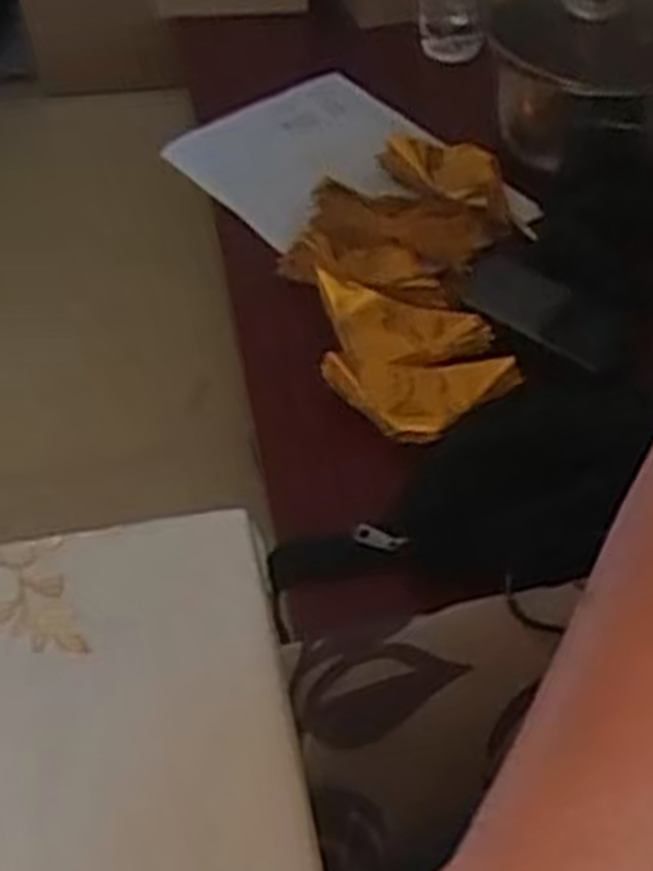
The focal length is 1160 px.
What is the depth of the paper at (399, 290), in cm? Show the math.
Opposite edges: (403, 134), (405, 444)
Actual size: about 24.7 cm
Size in the image = sqrt((405 - 403)^2 + (444 - 134)^2) = 310 px
Distance from the camera = focal length * actual size / size in the image = 1160 * 24.7 / 310 = 92.4 cm
